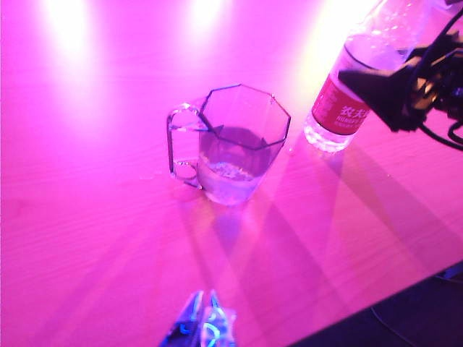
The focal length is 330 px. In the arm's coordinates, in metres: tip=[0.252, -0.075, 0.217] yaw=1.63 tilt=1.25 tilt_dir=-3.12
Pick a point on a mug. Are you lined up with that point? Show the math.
Mug: pixel (239, 128)
Spot straight below the gripper: below the picture
Gap right in the picture ~ 0.025 m
Gap up in the picture ~ 0.228 m
Picture right, in the arm's axes = (cos(yaw), sin(yaw)) = (cos(1.63), sin(1.63)) = (-0.059, 0.998)
Picture up, in the arm's axes = (-sin(yaw), cos(yaw)) = (-0.998, -0.059)
Move = gap right * picture right + gap up * picture up = 0.025 * (-0.059, 0.998) + 0.228 * (-0.998, -0.059) = (-0.229, 0.011) m
Goal = tip + move = (0.252, -0.075) + (-0.229, 0.011) = (0.023, -0.064) m
Length of the move = sqrt((-0.229)**2 + 0.011**2) = 0.229 m
Lined up (within 0.02 m)? 0.229 >= 0.02, so no
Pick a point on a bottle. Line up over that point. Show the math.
Bottle: pixel (381, 43)
Spot straight below the gripper: below the picture
Gap right in the picture ~ 0.150 m
Gap up in the picture ~ 0.279 m
Picture right, in the arm's axes = (cos(yaw), sin(yaw)) = (cos(1.63), sin(1.63)) = (-0.059, 0.998)
Picture up, in the arm's axes = (-sin(yaw), cos(yaw)) = (-0.998, -0.059)
Move = gap right * picture right + gap up * picture up = 0.150 * (-0.059, 0.998) + 0.279 * (-0.998, -0.059) = (-0.287, 0.133) m
Goal = tip + move = (0.252, -0.075) + (-0.287, 0.133) = (-0.035, 0.058) m
Length of the move = sqrt((-0.287)**2 + 0.133**2) = 0.316 m
Lined up before moving (within 0.02 m)? 0.316 >= 0.02, so no
